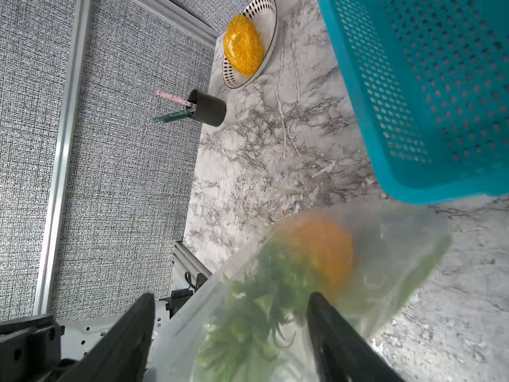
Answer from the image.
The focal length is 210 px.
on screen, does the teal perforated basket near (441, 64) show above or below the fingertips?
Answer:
above
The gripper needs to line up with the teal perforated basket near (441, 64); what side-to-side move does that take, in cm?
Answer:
right: 25.5
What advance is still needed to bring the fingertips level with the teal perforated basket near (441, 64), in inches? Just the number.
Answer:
9.2
